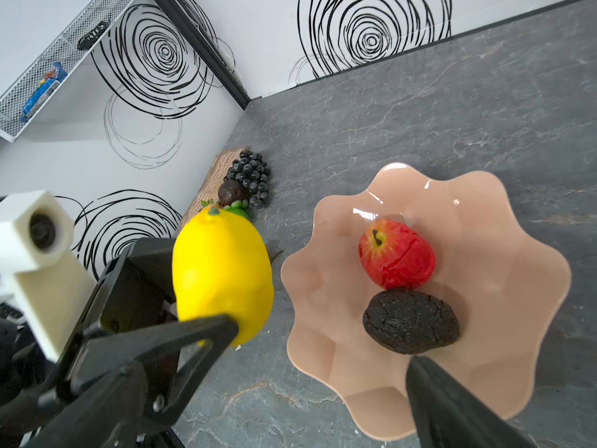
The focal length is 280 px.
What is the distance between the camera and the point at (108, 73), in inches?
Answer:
23.6 inches from the camera.
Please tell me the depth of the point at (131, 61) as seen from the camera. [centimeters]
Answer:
Around 63.7 centimeters.
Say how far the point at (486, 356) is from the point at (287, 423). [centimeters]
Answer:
Estimated: 21.7 centimeters.
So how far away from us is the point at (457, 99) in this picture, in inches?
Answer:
16.8 inches.
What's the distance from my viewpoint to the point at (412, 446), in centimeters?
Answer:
The depth is 26.7 centimeters.
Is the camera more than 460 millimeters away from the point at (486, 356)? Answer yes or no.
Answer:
No.
